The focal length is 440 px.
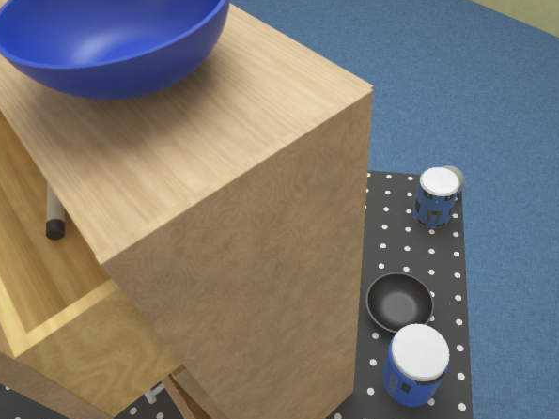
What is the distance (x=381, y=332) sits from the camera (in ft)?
2.512

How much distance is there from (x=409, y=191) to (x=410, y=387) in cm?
46.1

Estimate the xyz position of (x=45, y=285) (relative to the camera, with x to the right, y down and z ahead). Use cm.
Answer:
(-17.1, 5.5, 33.0)

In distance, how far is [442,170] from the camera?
836mm

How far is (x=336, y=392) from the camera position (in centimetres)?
63.6

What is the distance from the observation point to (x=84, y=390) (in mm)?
259

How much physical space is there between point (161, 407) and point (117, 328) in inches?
22.18

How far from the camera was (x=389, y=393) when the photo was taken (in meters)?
0.692

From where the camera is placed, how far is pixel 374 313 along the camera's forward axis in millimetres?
772

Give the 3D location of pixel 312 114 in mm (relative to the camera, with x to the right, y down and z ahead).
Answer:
(19, -53, 242)

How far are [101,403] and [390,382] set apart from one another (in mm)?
494

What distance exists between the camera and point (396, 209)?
36.52 inches

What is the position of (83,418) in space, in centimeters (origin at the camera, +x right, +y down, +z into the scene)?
(-11.8, 12.6, 27.1)

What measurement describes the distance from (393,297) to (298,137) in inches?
25.01

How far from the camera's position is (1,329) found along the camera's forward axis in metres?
0.218

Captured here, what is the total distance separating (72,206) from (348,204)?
0.579 ft

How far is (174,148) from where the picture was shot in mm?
237
